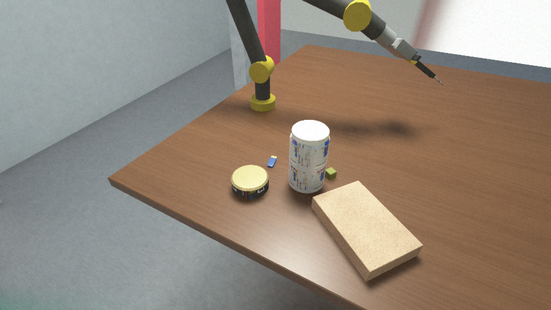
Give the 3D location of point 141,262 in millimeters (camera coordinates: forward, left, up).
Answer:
(1487, 724, -578)

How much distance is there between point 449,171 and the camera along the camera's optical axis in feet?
2.234

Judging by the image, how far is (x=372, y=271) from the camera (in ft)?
1.473

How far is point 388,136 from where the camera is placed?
80.2cm

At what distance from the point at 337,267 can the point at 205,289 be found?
1.104 m

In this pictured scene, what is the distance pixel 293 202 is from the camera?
1.979 ft

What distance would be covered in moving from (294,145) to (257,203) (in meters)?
0.155

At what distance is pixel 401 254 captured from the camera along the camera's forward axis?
0.468 meters

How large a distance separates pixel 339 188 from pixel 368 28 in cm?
39.4

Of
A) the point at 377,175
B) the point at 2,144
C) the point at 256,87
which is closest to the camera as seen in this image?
the point at 377,175

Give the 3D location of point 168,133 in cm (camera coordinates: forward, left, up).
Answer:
(244.9, 95.2, 18.8)

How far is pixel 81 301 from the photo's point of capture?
1327 millimetres

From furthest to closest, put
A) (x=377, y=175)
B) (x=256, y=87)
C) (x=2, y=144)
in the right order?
(x=2, y=144), (x=256, y=87), (x=377, y=175)

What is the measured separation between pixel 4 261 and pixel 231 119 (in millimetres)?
1616

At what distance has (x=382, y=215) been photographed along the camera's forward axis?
1.751 feet

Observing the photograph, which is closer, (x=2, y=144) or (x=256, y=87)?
(x=256, y=87)

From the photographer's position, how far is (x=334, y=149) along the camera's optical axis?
754mm

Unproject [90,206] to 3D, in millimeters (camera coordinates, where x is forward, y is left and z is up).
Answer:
(1794, 1201, -334)

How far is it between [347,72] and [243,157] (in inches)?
27.04

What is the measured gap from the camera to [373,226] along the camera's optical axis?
514mm

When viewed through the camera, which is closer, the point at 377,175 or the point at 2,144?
the point at 377,175

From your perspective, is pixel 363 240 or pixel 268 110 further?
pixel 268 110

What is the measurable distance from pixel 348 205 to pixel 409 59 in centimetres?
41.0
